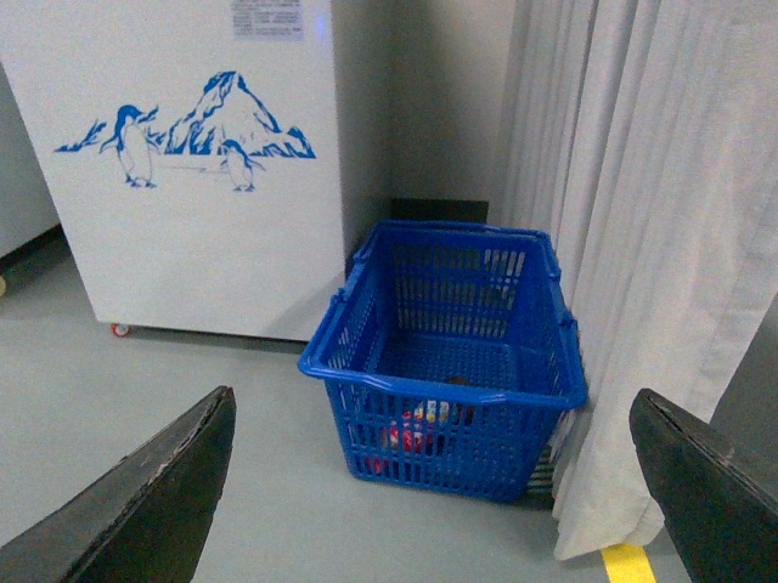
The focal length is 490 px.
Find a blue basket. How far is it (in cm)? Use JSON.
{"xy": [444, 346], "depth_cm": 94.2}
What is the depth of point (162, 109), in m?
0.69
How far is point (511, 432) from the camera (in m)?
0.59
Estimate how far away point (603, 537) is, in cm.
55.9
